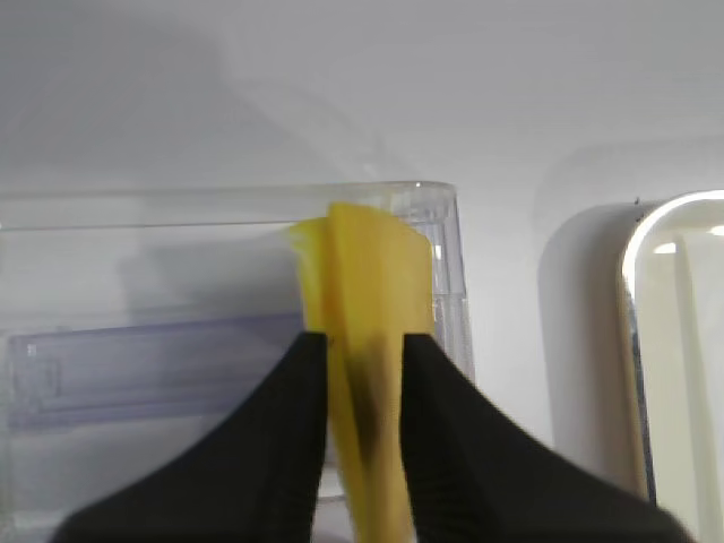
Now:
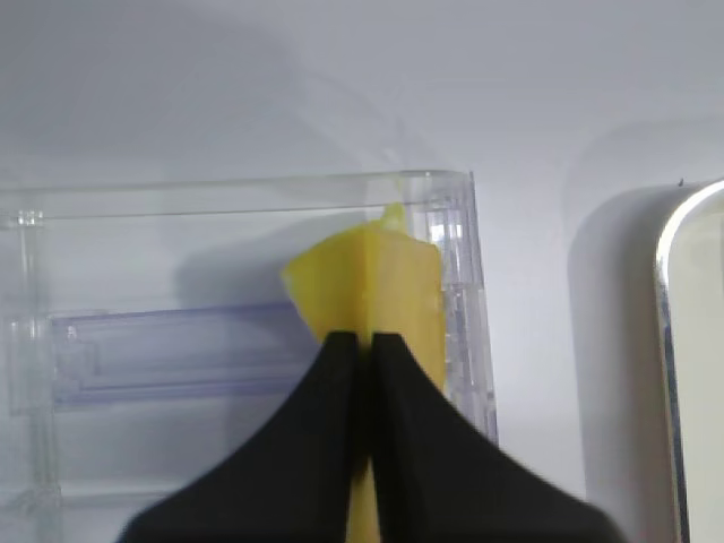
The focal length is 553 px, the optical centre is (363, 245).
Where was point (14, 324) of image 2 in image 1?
out of view
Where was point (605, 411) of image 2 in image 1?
[575, 415]
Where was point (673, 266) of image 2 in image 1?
[638, 277]
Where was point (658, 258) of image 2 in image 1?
[624, 270]
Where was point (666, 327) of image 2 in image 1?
[634, 332]
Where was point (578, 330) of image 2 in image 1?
[549, 339]
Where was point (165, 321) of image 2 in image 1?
[136, 337]
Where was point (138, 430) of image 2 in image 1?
[104, 453]
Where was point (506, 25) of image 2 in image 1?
[479, 52]
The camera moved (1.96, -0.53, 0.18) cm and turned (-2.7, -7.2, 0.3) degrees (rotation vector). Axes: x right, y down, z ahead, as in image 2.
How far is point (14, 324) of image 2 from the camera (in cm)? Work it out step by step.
In image 1: out of view, so can't triangulate
Estimated depth ≈ 22.6 cm
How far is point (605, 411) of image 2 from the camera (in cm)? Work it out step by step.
In image 1: (575, 415)
Lens distortion: small
With the camera's turn undone = (575, 415) rotated by (2.7, 7.2, -0.3) degrees = (656, 395)
Shift in x = 656 − 605 = 51 px
Pixels from centre = 656 − 363 = 293 px
Depth = (focal length × move right − pixels from centre × move ahead) / shift = (553 × 1.96 − 293 × 0.18) / 51 = (1083.88 − 52.74) / 51 = 1031.14 / 51 = 20.2 cm
